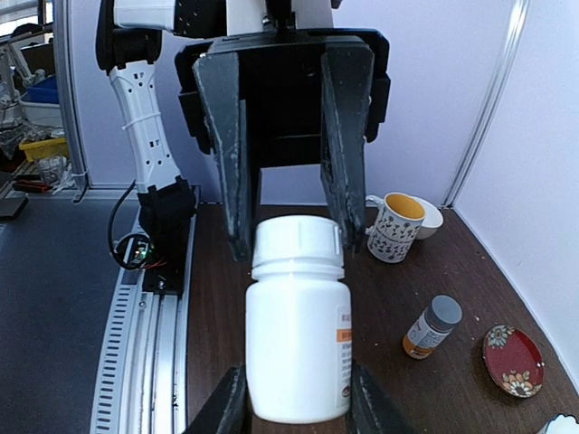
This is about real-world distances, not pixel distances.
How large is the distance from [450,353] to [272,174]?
0.534 m

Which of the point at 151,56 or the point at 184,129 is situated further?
the point at 184,129

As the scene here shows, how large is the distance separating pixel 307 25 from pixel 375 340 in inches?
17.86

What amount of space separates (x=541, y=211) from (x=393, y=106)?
1.421ft

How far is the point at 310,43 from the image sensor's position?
0.109 metres

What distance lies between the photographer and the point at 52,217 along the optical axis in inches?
20.95

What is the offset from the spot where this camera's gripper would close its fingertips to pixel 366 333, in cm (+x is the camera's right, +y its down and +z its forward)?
(11.6, 13.6, 36.9)

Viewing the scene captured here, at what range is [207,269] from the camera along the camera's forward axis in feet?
1.698

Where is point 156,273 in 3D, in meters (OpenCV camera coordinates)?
(-0.232, 0.098, 0.474)

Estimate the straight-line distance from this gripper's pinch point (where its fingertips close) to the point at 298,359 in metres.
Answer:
0.023

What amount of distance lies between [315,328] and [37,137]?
3.164ft

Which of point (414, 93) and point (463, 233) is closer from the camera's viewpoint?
point (414, 93)

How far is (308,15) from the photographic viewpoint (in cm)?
12.8

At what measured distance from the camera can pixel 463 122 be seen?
28.30 inches

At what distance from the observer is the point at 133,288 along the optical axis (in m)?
0.450

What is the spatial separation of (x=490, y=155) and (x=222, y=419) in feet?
2.878

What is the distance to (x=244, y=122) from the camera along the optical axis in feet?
0.323

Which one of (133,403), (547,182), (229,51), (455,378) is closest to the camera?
(229,51)

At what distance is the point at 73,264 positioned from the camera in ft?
1.495

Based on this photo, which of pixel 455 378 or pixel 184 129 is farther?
pixel 184 129

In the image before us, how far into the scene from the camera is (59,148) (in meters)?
0.665

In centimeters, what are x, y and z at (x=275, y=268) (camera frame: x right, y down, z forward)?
(-0.5, 1.5, 8.7)

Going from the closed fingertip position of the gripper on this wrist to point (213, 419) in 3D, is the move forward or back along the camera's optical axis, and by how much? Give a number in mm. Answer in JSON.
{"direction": "back", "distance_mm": 31}

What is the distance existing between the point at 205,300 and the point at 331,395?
430mm

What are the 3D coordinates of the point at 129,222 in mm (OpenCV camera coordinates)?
(-338, 16, 571)

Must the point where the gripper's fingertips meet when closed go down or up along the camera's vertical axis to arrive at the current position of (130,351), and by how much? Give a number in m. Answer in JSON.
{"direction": "down", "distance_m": 0.140}

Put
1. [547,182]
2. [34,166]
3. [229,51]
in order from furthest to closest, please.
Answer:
[34,166]
[547,182]
[229,51]
